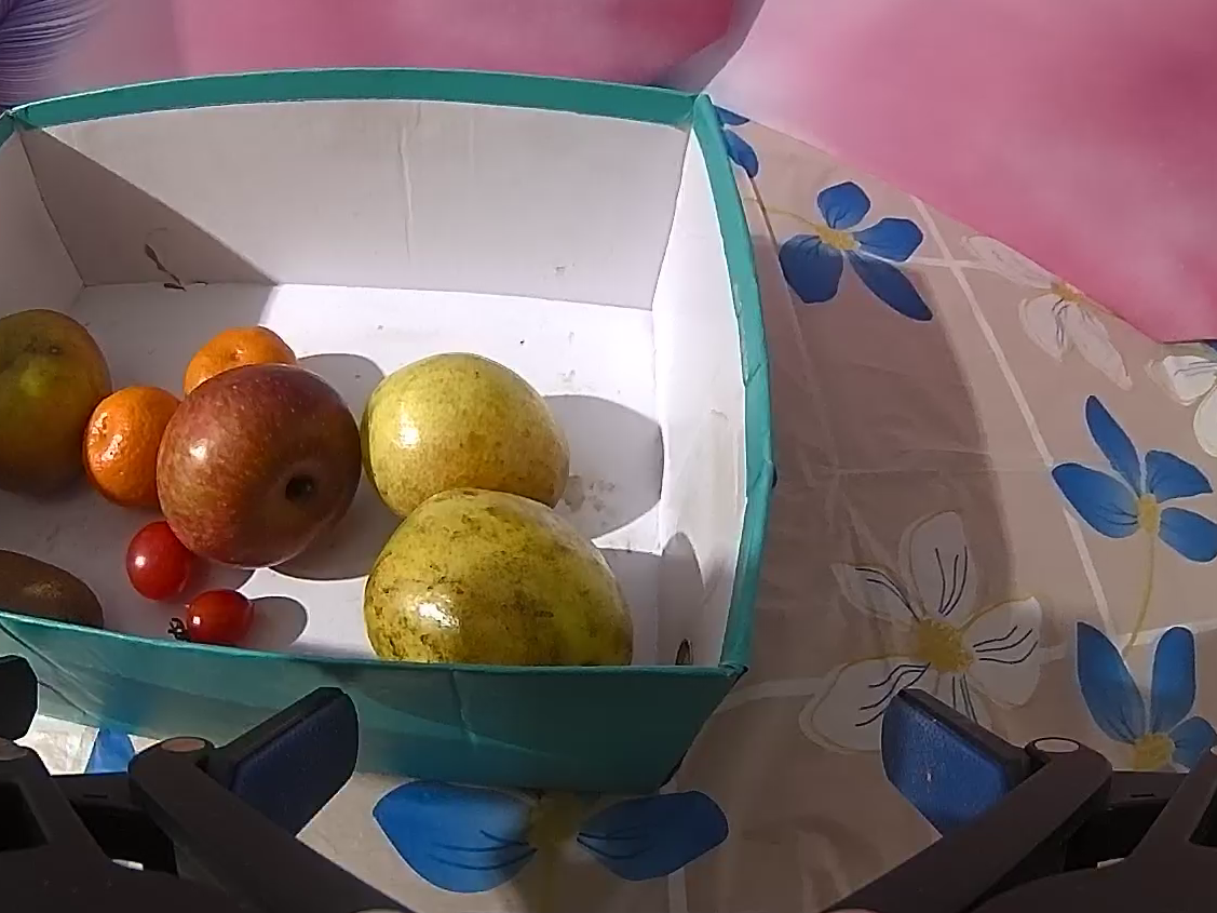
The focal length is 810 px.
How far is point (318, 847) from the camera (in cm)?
21.4
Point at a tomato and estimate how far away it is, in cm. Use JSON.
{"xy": [159, 565], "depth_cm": 23.4}
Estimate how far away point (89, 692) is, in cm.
16.6
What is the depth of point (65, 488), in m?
0.26
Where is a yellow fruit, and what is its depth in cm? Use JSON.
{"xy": [453, 419], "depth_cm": 23.1}
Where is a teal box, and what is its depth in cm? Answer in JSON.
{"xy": [554, 229], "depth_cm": 30.1}
